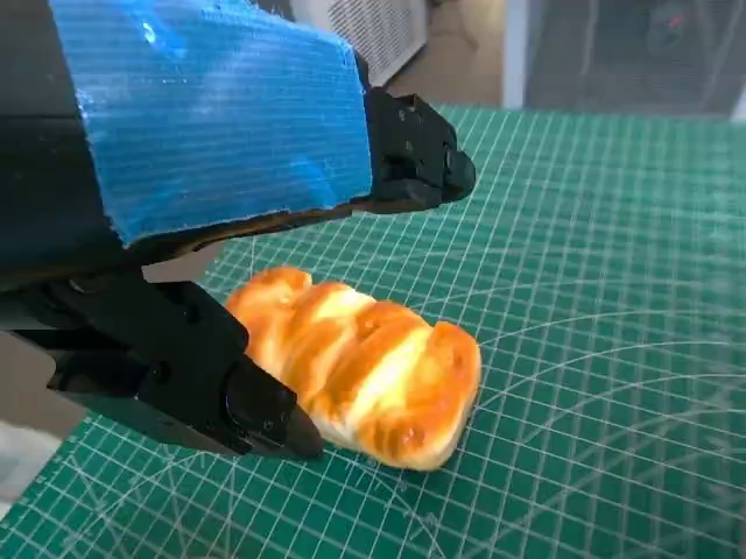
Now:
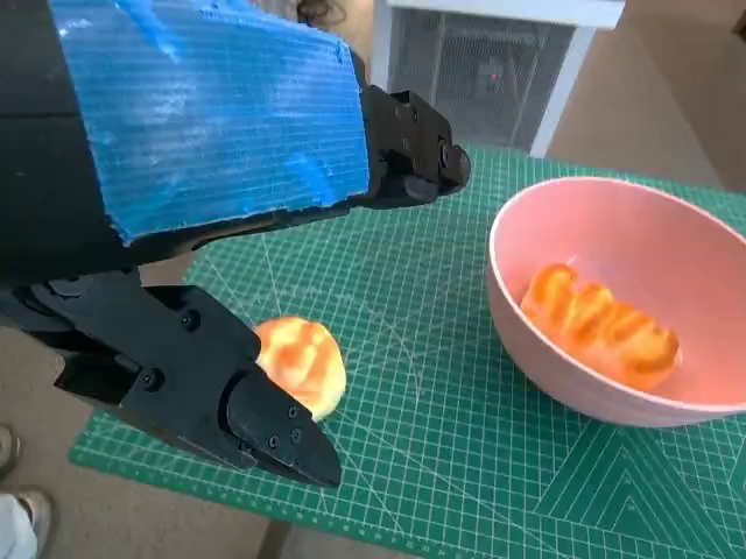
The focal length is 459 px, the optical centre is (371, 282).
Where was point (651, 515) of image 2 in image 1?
out of view
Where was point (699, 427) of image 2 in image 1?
out of view
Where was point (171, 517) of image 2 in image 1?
out of view
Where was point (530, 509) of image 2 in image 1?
out of view
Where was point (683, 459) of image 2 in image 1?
out of view
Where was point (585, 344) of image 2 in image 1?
out of view
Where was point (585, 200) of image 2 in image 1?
out of view
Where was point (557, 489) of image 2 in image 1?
out of view
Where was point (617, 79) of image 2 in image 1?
out of view
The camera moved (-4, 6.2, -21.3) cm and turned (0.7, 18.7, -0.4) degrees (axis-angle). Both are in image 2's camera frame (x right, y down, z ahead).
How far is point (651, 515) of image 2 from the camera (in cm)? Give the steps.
In image 1: out of view, so can't triangulate
Estimated depth ≈ 28.5 cm
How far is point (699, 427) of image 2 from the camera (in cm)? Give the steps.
In image 1: out of view, so can't triangulate
Estimated depth ≈ 32.4 cm
